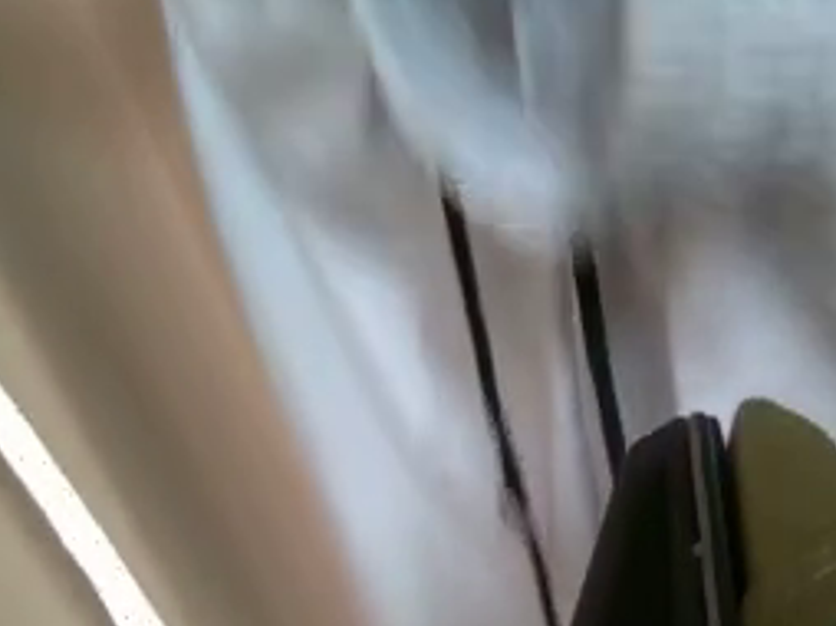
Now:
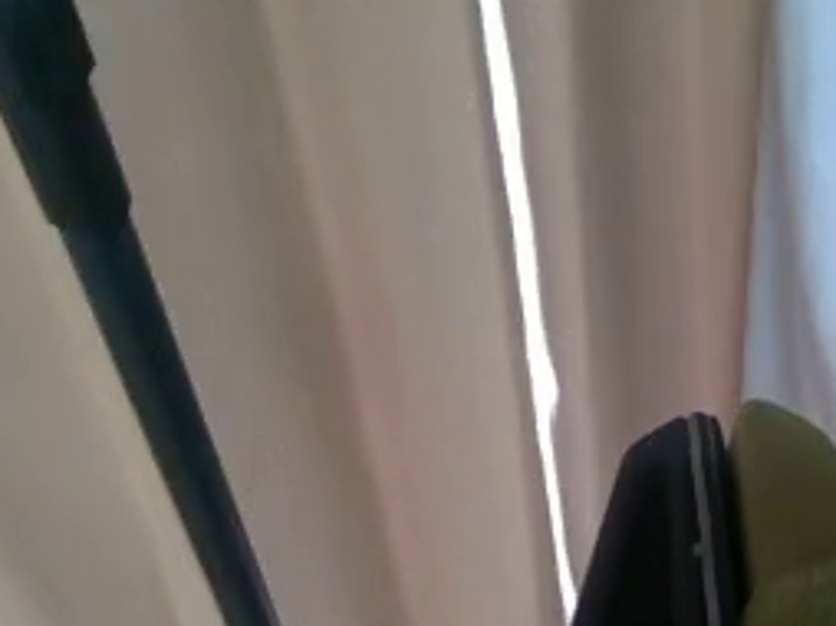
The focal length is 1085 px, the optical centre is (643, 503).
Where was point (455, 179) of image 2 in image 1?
[7, 546]
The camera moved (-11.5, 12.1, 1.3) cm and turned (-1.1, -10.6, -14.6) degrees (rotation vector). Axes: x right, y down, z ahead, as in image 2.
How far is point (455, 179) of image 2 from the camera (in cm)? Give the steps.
In image 1: (7, 546)
Lens distortion: small
Corrected for the turn = (7, 546) rotated by (1.1, 10.6, 14.6) degrees = (262, 398)
Disparity in y = 398 - 179 = 219 px
Pixels from centre = 398 - 503 = -105 px
Depth = (focal length * move down - pixels from centre * move ahead) / disparity = (1085 * 12.1 - (-105) * 1.3) / 219 = (13128.5 - (-136.5)) / 219 = 13265 / 219 = 60.6 cm
